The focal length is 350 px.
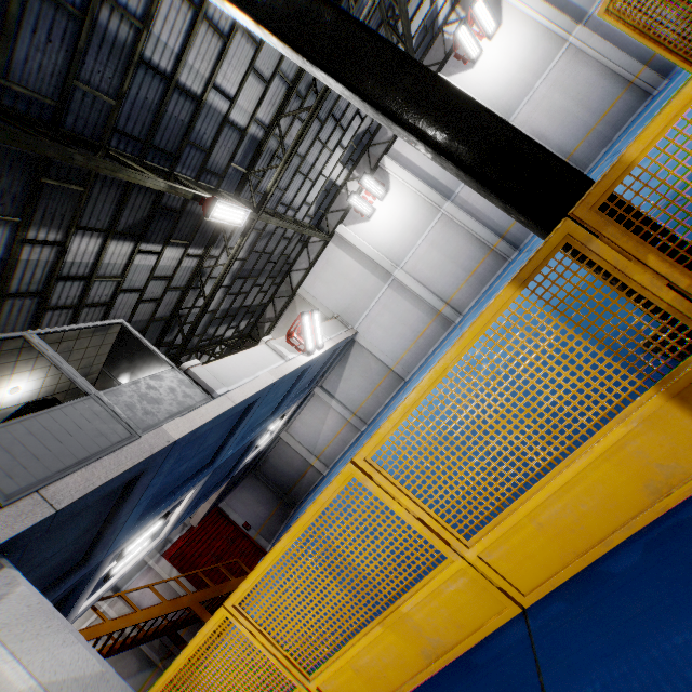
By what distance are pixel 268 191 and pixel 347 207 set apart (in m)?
7.63

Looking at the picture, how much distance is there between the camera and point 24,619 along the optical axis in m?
3.70

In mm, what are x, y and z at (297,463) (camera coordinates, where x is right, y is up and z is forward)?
(-3098, -7555, 22281)

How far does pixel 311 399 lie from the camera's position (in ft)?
69.3

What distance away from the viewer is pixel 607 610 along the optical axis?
1865 mm

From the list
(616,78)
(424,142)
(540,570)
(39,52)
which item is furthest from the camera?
(616,78)

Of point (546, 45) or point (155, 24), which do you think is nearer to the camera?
point (155, 24)

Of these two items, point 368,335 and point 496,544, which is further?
point 368,335

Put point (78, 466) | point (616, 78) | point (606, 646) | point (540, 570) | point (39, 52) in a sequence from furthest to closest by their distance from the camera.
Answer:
point (616, 78), point (39, 52), point (78, 466), point (540, 570), point (606, 646)

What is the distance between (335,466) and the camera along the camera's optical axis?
64.7ft

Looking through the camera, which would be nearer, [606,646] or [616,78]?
[606,646]

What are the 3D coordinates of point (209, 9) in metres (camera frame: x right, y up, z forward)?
(-2.86, 7.05, 7.25)

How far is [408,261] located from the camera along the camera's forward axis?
58.5 feet

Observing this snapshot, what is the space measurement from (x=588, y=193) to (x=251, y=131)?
1120 centimetres

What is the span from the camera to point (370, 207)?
17547mm

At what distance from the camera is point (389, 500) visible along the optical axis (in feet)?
8.00

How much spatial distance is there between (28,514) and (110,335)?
4866mm

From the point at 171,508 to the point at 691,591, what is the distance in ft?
40.7

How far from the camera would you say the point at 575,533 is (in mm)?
2150

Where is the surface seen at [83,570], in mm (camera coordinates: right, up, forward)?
(-5402, -4623, 7129)

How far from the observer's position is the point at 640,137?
1.69 meters

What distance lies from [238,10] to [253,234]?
11.8 metres

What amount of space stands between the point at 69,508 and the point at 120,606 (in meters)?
13.0
